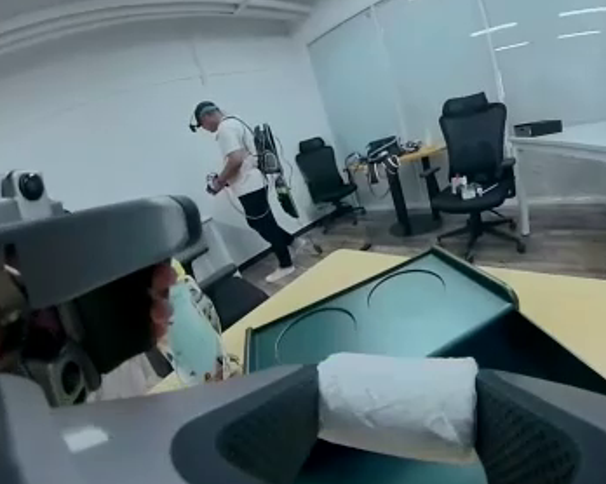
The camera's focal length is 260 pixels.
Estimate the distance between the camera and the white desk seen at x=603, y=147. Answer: About 1.7 feet
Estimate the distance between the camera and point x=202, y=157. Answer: About 9.1 feet
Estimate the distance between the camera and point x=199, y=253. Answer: About 4.8 feet
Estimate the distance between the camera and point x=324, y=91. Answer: About 10.5 feet
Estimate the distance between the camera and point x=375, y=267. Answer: About 1.5 feet
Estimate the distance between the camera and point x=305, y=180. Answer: About 11.2 feet
